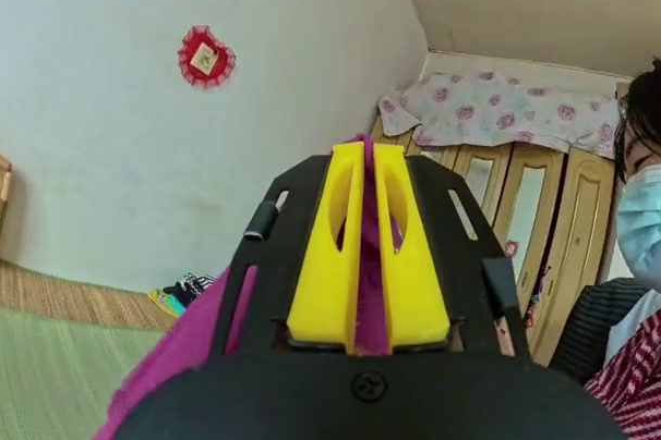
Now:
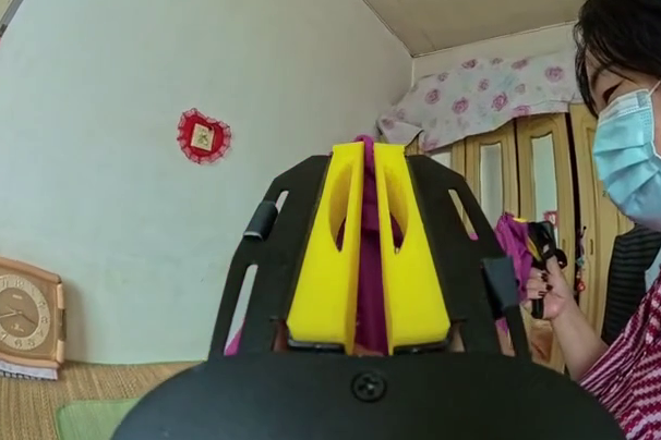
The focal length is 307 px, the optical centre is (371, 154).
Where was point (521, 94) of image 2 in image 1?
[529, 121]
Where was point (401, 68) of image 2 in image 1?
[416, 57]
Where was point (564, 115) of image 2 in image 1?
[563, 155]
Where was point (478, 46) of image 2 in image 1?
[499, 61]
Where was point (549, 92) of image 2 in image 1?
[556, 127]
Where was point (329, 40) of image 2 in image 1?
[360, 6]
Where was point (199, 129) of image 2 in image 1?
[203, 49]
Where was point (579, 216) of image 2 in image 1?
[548, 254]
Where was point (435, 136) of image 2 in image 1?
[431, 133]
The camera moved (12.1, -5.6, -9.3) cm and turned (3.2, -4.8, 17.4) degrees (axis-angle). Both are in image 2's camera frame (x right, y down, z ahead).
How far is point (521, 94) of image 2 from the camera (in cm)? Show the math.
Same point in image 1: (529, 121)
Lens distortion: too large to triangulate
Estimated depth ≈ 229.1 cm
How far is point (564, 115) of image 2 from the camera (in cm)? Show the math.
Same point in image 1: (563, 155)
Lens distortion: too large to triangulate
Estimated depth ≈ 213.8 cm
